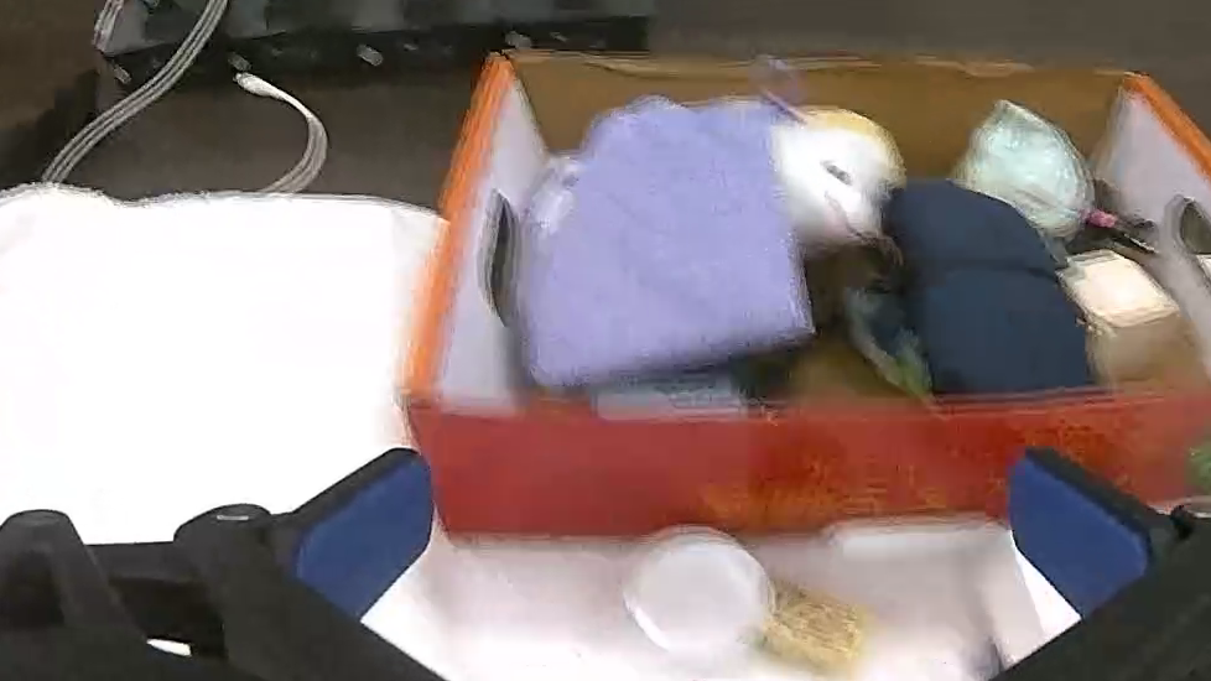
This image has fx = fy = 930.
In reality, the purple cloth at 655,248 is 9.9 cm wide.
From where the picture was taken, the white plastic lid at 697,594 is about 27.3 cm away.
